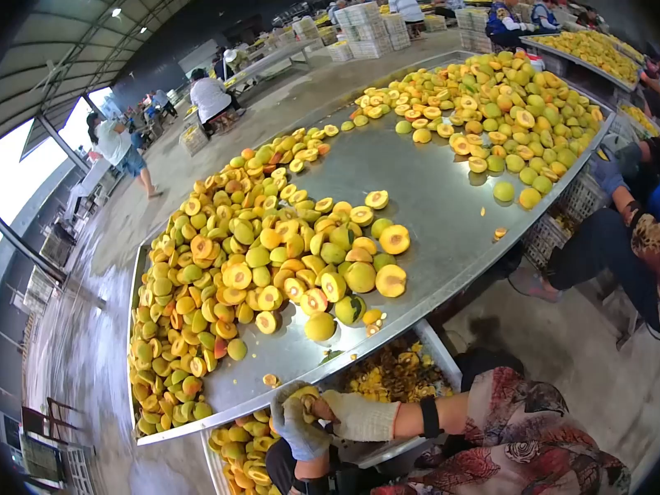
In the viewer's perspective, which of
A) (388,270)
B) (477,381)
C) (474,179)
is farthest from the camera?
(474,179)

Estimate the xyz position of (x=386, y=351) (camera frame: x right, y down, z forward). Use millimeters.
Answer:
(185, 343, 779)

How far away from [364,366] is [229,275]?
1.710ft

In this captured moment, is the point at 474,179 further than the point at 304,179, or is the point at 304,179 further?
the point at 304,179

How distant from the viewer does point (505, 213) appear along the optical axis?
1.663 ft

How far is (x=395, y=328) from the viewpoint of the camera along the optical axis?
0.425 m

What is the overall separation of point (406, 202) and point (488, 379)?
472 millimetres

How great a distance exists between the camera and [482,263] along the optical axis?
0.427 m

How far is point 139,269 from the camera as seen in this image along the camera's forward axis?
105.7 cm

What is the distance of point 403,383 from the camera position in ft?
2.225

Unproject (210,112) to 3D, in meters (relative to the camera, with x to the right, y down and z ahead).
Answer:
(-1.528, -1.719, 2.651)

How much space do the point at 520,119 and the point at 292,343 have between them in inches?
37.23

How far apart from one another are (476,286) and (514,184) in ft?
1.229

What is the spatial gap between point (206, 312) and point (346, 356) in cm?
39.1

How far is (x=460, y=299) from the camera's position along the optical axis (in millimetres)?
762

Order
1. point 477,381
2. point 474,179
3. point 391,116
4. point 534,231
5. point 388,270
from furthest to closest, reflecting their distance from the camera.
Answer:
point 391,116
point 534,231
point 474,179
point 388,270
point 477,381

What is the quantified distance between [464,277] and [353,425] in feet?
1.066

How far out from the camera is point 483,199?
553 millimetres

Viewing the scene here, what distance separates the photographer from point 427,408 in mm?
277

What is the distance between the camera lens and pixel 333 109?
1.136 m

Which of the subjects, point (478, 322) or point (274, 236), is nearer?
point (274, 236)

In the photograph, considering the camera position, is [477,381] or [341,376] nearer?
[477,381]

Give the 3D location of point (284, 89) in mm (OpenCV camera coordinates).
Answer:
(-640, -2225, 3035)
